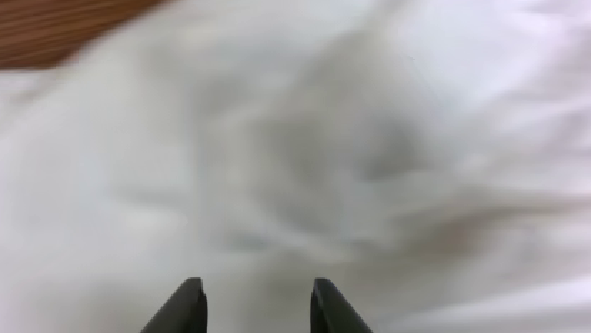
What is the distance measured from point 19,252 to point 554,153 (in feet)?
0.682

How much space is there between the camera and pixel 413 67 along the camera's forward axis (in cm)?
18.5

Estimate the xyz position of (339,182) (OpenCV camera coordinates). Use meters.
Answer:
(0.015, 0.005, 0.167)

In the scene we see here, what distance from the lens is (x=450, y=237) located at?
0.601ft

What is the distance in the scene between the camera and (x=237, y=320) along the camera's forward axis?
14.8cm

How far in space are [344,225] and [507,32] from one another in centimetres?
11.7

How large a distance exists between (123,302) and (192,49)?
0.269ft

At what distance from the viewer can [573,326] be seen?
0.202 m

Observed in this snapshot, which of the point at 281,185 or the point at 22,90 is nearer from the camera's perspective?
the point at 22,90

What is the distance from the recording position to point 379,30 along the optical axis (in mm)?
180

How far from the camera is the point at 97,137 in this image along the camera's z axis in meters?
0.136

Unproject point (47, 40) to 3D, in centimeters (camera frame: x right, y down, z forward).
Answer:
(-7.5, -3.8, 13.3)

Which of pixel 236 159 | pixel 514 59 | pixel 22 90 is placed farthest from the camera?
pixel 514 59

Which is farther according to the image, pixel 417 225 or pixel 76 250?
pixel 417 225

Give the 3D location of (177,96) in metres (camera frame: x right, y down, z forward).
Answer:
(-0.038, -0.023, 0.147)

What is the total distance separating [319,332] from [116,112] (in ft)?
0.306

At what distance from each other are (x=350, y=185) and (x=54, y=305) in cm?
10.2

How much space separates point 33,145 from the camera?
0.129 m

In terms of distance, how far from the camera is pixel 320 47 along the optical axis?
169 millimetres

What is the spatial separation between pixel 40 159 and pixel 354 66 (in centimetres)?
11.2

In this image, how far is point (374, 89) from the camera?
177mm

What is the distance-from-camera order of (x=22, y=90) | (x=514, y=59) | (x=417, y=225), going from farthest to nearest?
1. (x=514, y=59)
2. (x=417, y=225)
3. (x=22, y=90)

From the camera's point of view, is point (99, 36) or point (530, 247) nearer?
point (99, 36)
